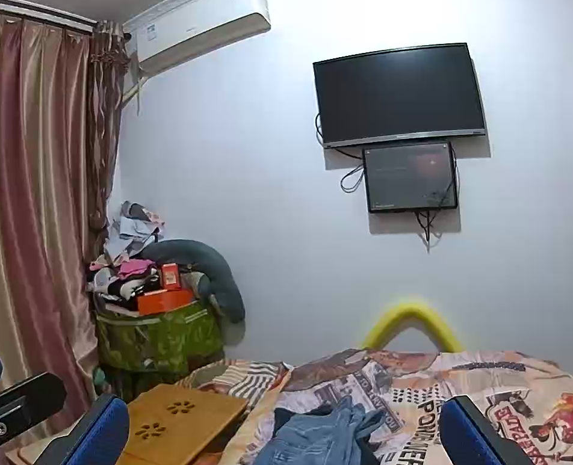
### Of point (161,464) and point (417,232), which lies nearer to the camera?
Point (161,464) and point (417,232) differ in depth, and the closer of them is point (161,464).

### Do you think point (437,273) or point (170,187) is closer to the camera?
Of point (437,273) and point (170,187), nearest the camera position is point (437,273).

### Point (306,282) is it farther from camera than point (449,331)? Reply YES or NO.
YES

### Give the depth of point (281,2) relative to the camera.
The depth at point (281,2) is 1.78m.

